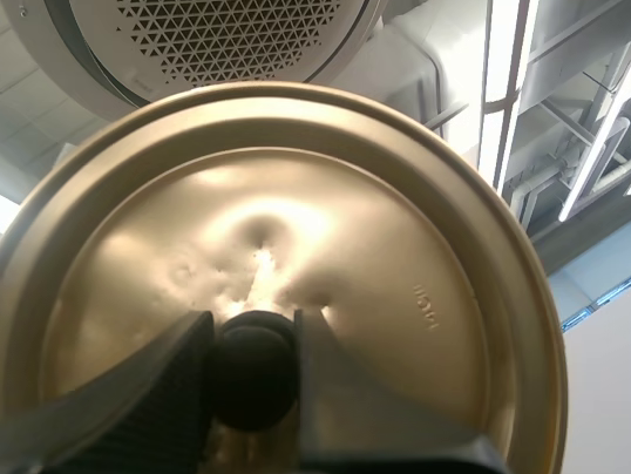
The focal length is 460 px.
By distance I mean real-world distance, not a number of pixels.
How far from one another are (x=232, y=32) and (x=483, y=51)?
1075mm

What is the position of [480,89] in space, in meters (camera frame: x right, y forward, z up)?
(0.725, 1.987, 0.649)

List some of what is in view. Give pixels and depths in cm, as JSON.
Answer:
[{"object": "lid", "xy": [278, 235], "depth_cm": 15.2}]

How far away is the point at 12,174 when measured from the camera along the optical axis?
187.6 cm

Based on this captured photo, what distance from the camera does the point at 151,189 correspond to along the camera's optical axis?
15.1 cm

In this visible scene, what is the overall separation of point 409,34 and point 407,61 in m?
0.147

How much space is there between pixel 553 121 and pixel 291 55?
322.5 centimetres

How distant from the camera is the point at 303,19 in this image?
114.2 centimetres

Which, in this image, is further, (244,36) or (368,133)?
(244,36)

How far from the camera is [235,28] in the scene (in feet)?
3.486

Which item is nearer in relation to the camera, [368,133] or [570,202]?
[368,133]

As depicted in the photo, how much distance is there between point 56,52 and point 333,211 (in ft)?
3.221

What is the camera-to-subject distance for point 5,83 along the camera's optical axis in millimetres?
1731

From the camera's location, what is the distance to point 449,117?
2.015m

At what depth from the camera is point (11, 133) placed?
6.173 feet

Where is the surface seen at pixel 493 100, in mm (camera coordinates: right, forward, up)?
(757, 1924, 583)

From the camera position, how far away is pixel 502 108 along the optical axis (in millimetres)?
1993

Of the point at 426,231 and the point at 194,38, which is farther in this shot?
the point at 194,38
